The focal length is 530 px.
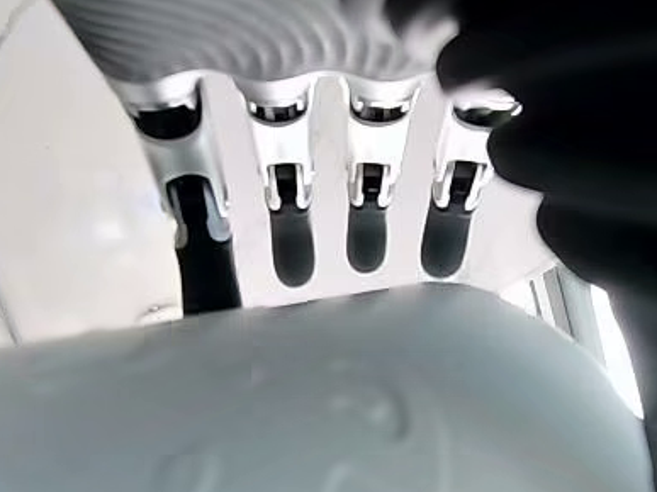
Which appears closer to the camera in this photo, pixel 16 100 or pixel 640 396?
pixel 640 396

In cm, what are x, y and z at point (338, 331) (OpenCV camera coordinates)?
(0.2, 1.4, 9.0)

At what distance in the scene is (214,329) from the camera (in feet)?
0.290

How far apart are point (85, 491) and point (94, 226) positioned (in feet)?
2.738

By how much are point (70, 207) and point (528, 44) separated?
0.859 meters

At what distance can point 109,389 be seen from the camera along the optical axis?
2.89 inches

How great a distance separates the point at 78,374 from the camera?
76 mm

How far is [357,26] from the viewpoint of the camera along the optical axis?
7.7cm

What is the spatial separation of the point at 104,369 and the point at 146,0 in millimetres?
50

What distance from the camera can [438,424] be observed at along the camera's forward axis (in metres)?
0.075

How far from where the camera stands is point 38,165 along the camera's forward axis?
799mm

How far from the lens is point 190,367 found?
3.06 inches

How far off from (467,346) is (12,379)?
2.66 inches

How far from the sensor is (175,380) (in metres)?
0.075

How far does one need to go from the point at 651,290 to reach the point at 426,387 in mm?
35

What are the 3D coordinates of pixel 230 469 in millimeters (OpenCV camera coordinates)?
(-12, 28, 67)

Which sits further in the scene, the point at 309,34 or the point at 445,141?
the point at 445,141

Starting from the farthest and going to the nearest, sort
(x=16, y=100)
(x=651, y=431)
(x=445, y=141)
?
(x=16, y=100) > (x=445, y=141) > (x=651, y=431)

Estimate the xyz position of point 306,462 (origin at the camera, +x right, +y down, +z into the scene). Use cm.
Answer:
(-0.3, 2.8, 6.9)

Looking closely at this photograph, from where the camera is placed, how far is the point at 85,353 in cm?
7.9

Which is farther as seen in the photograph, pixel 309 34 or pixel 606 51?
pixel 309 34

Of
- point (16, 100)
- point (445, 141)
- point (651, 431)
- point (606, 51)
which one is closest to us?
point (606, 51)
